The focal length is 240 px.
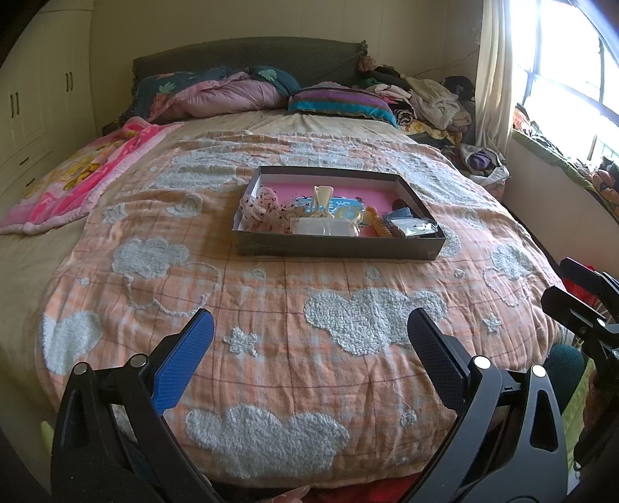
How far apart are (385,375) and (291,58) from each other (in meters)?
2.209

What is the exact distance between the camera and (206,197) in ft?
1.309

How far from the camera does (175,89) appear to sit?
3.049 ft

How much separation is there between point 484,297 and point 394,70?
213.4cm

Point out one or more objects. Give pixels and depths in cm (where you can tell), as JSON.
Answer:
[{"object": "clear plastic packet", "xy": [325, 226]}, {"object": "pink duvet", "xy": [232, 96], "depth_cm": 109.2}, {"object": "shallow dark cardboard box", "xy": [340, 247], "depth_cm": 30.6}, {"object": "orange quilt", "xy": [271, 317], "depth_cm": 24.4}, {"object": "speckled sheer scrunchie", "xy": [259, 211], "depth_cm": 33.9}]

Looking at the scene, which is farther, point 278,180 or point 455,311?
point 278,180

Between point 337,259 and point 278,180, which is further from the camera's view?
point 278,180

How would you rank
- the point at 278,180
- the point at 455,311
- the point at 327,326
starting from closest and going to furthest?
the point at 327,326 → the point at 455,311 → the point at 278,180

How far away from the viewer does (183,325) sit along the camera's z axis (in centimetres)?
22.2

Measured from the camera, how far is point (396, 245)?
30.7 centimetres

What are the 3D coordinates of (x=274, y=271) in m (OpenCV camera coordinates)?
(-0.042, 0.031, 0.294)

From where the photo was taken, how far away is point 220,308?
0.806ft

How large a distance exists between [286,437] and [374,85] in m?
1.935

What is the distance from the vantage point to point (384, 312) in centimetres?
26.3

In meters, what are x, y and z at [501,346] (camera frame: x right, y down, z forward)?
(0.255, 0.132, 0.217)

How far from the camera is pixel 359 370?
208 mm

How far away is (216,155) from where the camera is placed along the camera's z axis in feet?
1.945

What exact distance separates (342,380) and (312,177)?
385mm
